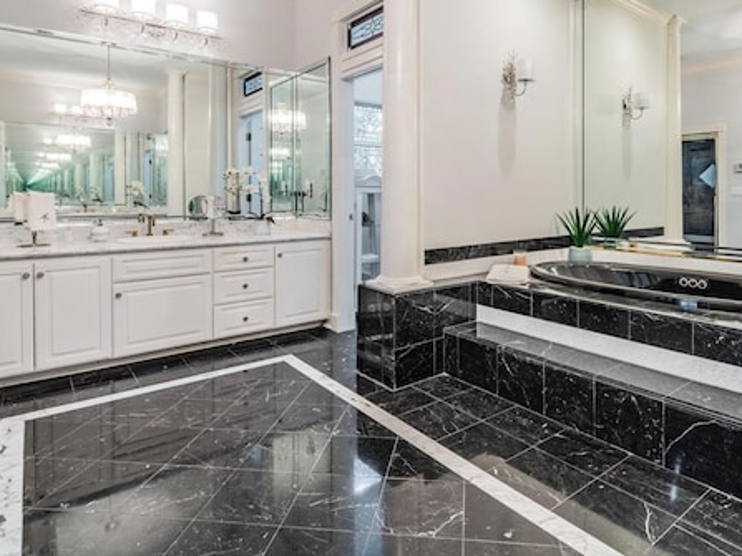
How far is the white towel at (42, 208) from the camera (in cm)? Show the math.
Edge pixels: (40, 191), (40, 230)
Physical size ≈ 23.5 cm
Size in the image = 230 − 191 = 39 px
Focal length ≈ 500 px
Depth = focal length × physical size / size in the image = 500 × 23.5 / 39 = 301.3 cm
